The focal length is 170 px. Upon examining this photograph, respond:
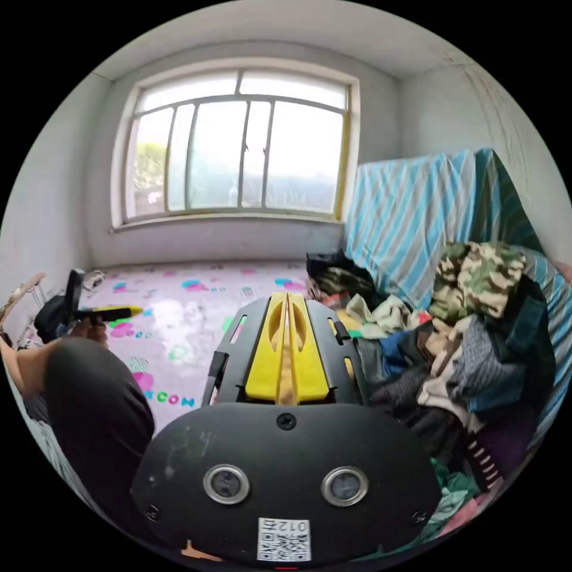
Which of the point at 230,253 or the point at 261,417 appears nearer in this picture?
the point at 261,417

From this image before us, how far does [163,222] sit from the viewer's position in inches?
55.83

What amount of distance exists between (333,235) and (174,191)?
6.264ft

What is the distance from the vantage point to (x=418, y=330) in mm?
553

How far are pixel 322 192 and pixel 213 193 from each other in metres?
1.245

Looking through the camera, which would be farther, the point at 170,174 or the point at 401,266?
the point at 170,174

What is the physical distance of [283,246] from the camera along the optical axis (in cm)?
181.4

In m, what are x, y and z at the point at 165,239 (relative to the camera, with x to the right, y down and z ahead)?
(-1.267, -0.578, 1.508)

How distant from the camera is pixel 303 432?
0.042 m

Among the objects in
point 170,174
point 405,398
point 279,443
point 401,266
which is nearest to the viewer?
point 279,443

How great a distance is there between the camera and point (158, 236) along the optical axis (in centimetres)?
146.7

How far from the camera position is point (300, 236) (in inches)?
70.35

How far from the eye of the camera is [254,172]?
5.100 feet

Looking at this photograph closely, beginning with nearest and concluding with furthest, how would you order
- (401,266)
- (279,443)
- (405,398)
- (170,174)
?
(279,443) → (405,398) → (401,266) → (170,174)

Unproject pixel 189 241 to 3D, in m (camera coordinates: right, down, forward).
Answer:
(-0.996, -0.557, 1.583)

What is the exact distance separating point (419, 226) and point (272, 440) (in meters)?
1.192

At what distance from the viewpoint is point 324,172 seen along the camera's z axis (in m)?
1.623

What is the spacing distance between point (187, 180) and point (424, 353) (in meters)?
2.335

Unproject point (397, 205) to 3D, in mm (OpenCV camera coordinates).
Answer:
(813, -626, 947)

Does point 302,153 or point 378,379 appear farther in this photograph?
point 302,153

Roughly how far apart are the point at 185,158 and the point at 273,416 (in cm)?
225.8

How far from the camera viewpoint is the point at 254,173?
1.556 metres

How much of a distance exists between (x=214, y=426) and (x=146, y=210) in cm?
233.7
